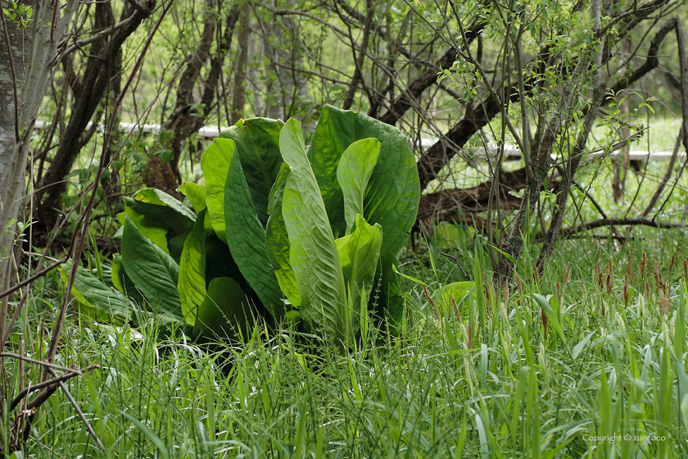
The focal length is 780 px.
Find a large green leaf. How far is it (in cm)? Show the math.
Location: (310, 238)
Edges: (287, 122), (335, 337)
Apparent size = √((335 - 287)² + (337 - 122)²) = 220 px
Physical size ≈ 70.9 cm
Distance = focal length × physical size / apparent size = 780 × 70.9 / 220 = 251.4 cm
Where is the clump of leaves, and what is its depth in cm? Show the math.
Location: (274, 231)
Edges: (75, 293), (417, 187)
Apparent size = √((417 - 75)² + (293 - 187)²) = 358 px
Physical size ≈ 126.9 cm
Distance = focal length × physical size / apparent size = 780 × 126.9 / 358 = 276.5 cm
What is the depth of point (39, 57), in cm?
196.4
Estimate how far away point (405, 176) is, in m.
2.81
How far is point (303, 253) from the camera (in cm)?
251.9
